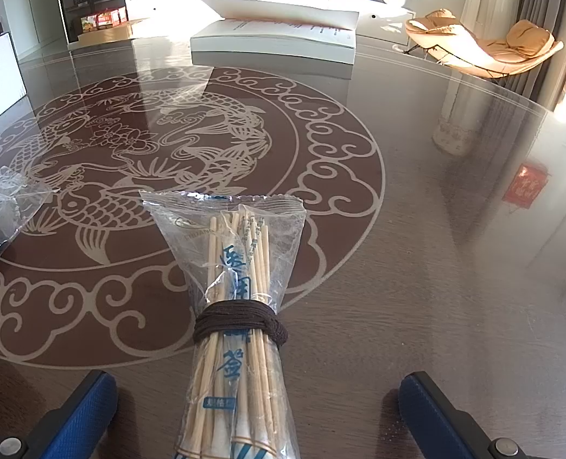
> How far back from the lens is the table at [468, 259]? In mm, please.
148
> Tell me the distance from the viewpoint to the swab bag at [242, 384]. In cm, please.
7.1
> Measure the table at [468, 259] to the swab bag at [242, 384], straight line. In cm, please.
12.9
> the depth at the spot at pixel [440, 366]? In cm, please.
10.7
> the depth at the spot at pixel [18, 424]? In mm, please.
75
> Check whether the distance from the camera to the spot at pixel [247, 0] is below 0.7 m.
yes
